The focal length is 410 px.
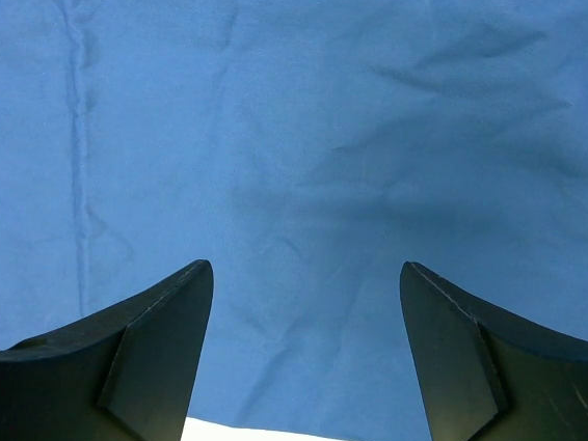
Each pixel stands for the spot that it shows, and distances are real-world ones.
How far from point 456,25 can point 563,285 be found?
155mm

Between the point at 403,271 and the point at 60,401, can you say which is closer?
the point at 60,401

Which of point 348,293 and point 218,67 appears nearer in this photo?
point 218,67

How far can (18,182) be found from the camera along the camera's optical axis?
0.814 ft

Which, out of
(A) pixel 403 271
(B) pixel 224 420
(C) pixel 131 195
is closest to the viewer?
(A) pixel 403 271

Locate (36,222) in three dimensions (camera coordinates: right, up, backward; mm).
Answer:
(-158, -1, -254)

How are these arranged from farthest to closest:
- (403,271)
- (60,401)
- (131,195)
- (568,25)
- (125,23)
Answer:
(131,195)
(125,23)
(568,25)
(403,271)
(60,401)

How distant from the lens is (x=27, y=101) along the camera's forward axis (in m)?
0.234

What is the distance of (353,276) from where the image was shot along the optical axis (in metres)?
0.239

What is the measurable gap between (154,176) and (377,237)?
0.133 m

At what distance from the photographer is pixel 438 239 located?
0.227m

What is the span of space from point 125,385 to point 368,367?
19.7 cm

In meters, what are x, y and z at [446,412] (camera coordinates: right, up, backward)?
(0.037, -0.047, -0.098)

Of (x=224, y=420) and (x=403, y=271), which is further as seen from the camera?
(x=224, y=420)

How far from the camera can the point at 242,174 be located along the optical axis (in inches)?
9.11

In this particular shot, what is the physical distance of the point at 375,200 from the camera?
0.742 feet

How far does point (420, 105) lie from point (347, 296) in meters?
0.115

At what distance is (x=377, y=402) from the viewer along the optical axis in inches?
10.19

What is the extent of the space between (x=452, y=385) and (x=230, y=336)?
0.610 feet

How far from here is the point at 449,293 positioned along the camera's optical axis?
104mm

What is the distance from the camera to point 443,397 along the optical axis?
100 millimetres

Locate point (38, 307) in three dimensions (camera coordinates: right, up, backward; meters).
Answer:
(-0.166, -0.057, -0.269)

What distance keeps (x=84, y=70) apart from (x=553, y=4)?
0.246m
